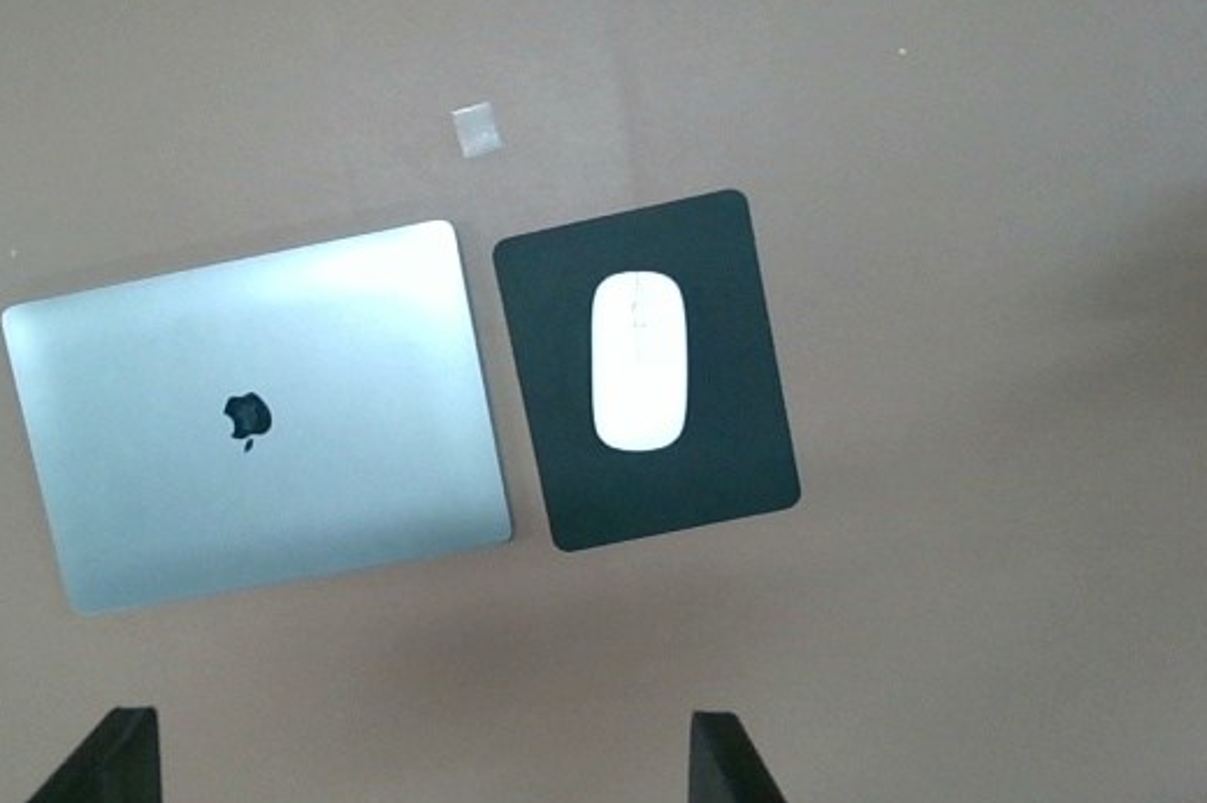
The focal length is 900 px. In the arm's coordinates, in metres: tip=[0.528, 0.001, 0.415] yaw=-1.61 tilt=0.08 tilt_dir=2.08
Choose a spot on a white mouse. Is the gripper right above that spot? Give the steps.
White mouse: pixel (639, 319)
Where the gripper would land: (512, 404)
Gap right in the image ≈ 0.081 m
Gap up in the image ≈ 0.054 m
Image right, in the arm's axes = (cos(yaw), sin(yaw)) = (cos(-1.61), sin(-1.61)) = (-0.039, -0.999)
Image up, in the arm's axes = (-sin(yaw), cos(yaw)) = (0.999, -0.039)
Move = gap right * image right + gap up * image up = 0.081 * (-0.039, -0.999) + 0.054 * (0.999, -0.039) = (0.051, -0.083) m
Goal = tip + move = (0.528, 0.001) + (0.051, -0.083) = (0.579, -0.082) m
Length of the move = sqrt(0.051^2 + (-0.083)^2) = 0.097 m
Lined up (within 0.02 m)? 0.097 >= 0.02, so no
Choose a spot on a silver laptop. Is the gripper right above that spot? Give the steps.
Silver laptop: pixel (261, 418)
Where the gripper would land: (512, 404)
Gap right in the image ≈ -0.161 m
Gap up in the image ≈ -0.005 m
Image right, in the arm's axes = (cos(yaw), sin(yaw)) = (cos(-1.61), sin(-1.61)) = (-0.039, -0.999)
Image up, in the arm's axes = (-sin(yaw), cos(yaw)) = (0.999, -0.039)
Move = gap right * image right + gap up * image up = -0.161 * (-0.039, -0.999) + (-0.005) * (0.999, -0.039) = (0.001, 0.161) m
Goal = tip + move = (0.528, 0.001) + (0.001, 0.161) = (0.529, 0.162) m
Length of the move = sqrt(0.001^2 + 0.161^2) = 0.161 m
Lined up (within 0.02 m)? 0.161 >= 0.02, so no
